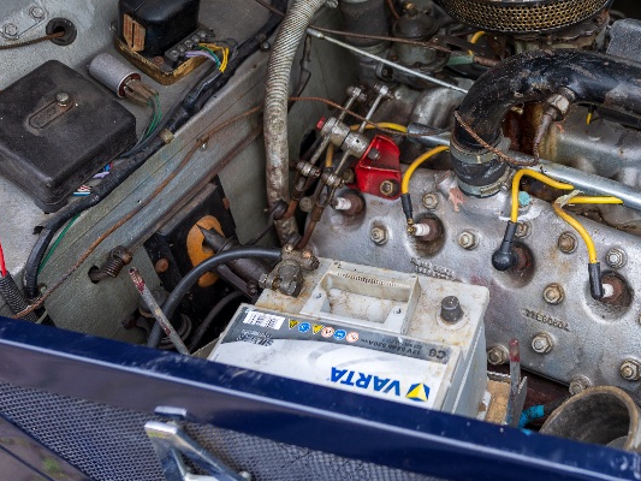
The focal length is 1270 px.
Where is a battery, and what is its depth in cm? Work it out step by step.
Position in the image: (371, 337)
Edge pixels: (229, 325), (484, 346)
Size in the image = sqrt((484 - 229)**2 + (346 - 325)**2) = 256 px
True size ~ 20.3 cm
Distance = focal length * true size / size in the image = 1270 * 20.3 / 256 = 100.7 cm
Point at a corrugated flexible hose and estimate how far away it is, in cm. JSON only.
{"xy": [283, 90], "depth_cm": 115.9}
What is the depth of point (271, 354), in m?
0.990
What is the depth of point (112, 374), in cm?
84.8
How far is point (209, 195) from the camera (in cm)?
117.9
